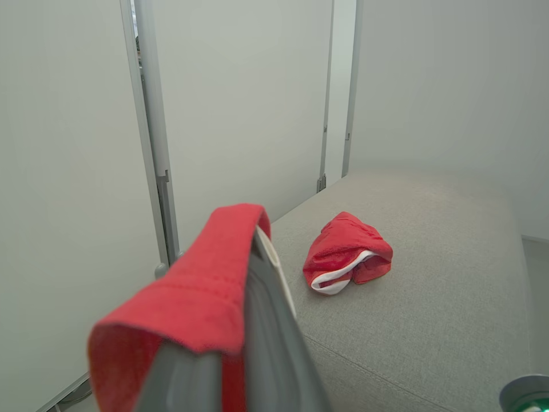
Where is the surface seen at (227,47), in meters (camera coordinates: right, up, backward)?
(-0.137, 0.472, -0.803)

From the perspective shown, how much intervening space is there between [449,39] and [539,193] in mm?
728

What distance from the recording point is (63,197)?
500 millimetres

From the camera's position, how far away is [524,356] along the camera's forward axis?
410mm

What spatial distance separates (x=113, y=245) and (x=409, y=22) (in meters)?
1.397

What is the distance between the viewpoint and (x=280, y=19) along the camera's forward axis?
100.0cm

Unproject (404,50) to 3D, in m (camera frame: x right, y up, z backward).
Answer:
(0.557, 0.668, -1.238)

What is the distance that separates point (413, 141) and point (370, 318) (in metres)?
1.128

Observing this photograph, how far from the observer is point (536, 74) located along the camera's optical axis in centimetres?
108.6

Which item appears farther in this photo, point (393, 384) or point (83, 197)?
point (83, 197)

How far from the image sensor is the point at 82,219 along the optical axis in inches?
21.39

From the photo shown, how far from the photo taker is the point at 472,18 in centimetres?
109.9

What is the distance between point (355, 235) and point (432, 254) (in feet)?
0.704

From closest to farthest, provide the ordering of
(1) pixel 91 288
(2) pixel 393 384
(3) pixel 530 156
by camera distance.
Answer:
(2) pixel 393 384
(1) pixel 91 288
(3) pixel 530 156

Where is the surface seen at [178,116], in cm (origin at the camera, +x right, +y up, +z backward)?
(-25.2, 23.7, -70.6)

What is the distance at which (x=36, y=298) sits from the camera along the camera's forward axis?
491 millimetres

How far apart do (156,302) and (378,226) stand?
2.289ft

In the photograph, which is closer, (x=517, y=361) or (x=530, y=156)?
(x=517, y=361)

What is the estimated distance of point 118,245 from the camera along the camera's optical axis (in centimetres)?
63.3

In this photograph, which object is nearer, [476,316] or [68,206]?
[476,316]

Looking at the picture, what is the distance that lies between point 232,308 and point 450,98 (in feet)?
4.786

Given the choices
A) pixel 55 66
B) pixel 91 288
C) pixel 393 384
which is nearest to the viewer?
pixel 393 384

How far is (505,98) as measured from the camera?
115.1 cm
